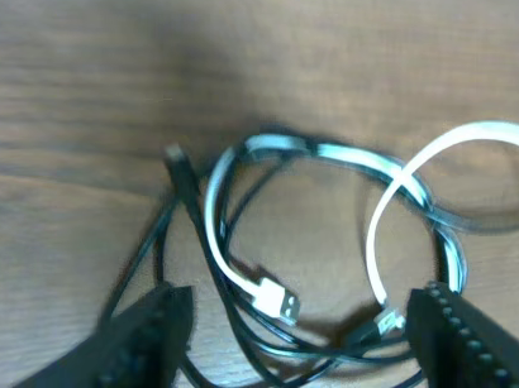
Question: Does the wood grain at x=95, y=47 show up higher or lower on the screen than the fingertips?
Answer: Higher

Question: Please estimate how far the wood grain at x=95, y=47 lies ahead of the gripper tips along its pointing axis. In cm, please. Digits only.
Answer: 15.2

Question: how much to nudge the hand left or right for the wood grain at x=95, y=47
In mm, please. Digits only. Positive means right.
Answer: -111

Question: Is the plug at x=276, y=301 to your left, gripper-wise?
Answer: Yes

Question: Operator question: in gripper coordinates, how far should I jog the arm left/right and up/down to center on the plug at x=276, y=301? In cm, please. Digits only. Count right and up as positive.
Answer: (-1.3, -8.4)

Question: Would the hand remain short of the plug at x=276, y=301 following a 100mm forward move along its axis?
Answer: No

